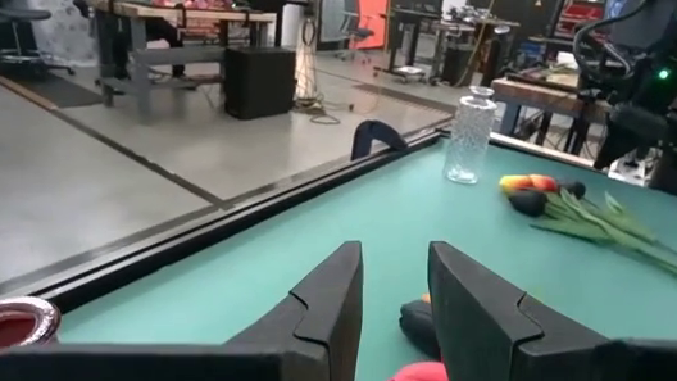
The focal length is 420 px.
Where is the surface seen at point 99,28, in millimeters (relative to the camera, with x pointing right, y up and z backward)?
(-1871, 1269, -3341)

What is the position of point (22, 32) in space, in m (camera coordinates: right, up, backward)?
(-3.209, 1.606, -4.373)

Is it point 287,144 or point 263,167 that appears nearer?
point 263,167

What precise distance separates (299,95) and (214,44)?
0.907 meters

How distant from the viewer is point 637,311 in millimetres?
357

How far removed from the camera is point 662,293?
38.5cm

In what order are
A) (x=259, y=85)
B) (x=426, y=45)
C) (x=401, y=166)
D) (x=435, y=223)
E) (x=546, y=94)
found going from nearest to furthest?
(x=435, y=223), (x=401, y=166), (x=546, y=94), (x=259, y=85), (x=426, y=45)

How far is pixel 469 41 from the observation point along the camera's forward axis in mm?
5086

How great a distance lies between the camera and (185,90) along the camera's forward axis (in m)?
4.266

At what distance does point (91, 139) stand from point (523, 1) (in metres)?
4.480

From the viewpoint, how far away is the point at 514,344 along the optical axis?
2.31 inches

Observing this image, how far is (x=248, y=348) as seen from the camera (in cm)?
3.5

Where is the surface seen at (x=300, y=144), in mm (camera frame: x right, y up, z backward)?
(-288, 359, -3261)

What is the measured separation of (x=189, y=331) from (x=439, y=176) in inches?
16.32

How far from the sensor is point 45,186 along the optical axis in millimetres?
2241

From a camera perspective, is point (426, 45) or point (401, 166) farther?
point (426, 45)

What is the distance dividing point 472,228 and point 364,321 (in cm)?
20.9

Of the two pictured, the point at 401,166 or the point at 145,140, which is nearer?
the point at 401,166

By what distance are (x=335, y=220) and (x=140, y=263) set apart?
19.6 centimetres

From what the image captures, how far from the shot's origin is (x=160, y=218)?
207.1 centimetres

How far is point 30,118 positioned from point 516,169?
3577 millimetres

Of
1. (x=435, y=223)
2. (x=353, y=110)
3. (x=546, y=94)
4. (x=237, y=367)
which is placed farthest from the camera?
(x=353, y=110)

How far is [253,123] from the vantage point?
3.562m
